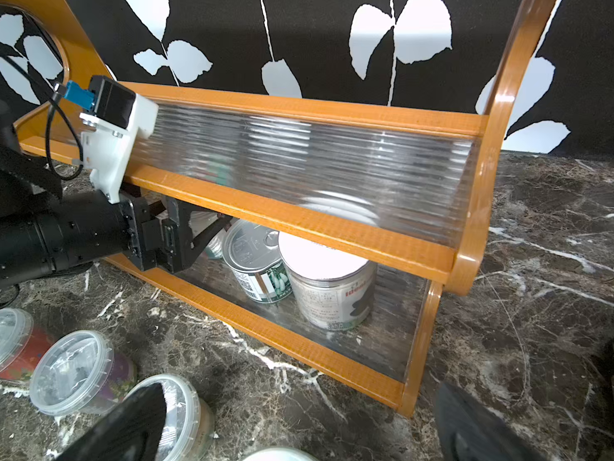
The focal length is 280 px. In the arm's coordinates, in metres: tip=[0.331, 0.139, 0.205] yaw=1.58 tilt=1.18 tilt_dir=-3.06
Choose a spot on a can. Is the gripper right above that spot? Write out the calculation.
Can: pixel (250, 253)
Spot straight below the gripper: (334, 456)
Offset right in the image: about -0.067 m
Offset up in the image: about 0.150 m
Image right, in the arm's axes = (cos(yaw), sin(yaw)) = (cos(1.58), sin(1.58)) = (-0.009, 1.000)
Image up, in the arm's axes = (-sin(yaw), cos(yaw)) = (-1.000, -0.009)
Move = offset right * image right + offset up * image up = -0.067 * (-0.009, 1.000) + 0.150 * (-1.000, -0.009) = (-0.149, -0.068) m
Target = tip + move = (0.331, 0.139) + (-0.149, -0.068) = (0.182, 0.071) m
Length of the move = sqrt((-0.149)^2 + (-0.068)^2) = 0.164 m
Lined up (within 0.02 m)? 0.164 >= 0.02, so no
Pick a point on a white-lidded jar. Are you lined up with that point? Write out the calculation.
White-lidded jar: pixel (84, 374)
Spot straight below the gripper: (334, 456)
Offset right in the image: about -0.224 m
Offset up in the image: about 0.054 m
Image right, in the arm's axes = (cos(yaw), sin(yaw)) = (cos(1.58), sin(1.58)) = (-0.009, 1.000)
Image up, in the arm's axes = (-sin(yaw), cos(yaw)) = (-1.000, -0.009)
Move = offset right * image right + offset up * image up = -0.224 * (-0.009, 1.000) + 0.054 * (-1.000, -0.009) = (-0.052, -0.224) m
Target = tip + move = (0.331, 0.139) + (-0.052, -0.224) = (0.279, -0.085) m
Length of the move = sqrt((-0.052)^2 + (-0.224)^2) = 0.230 m
Lined up (within 0.02 m)? 0.230 >= 0.02, so no
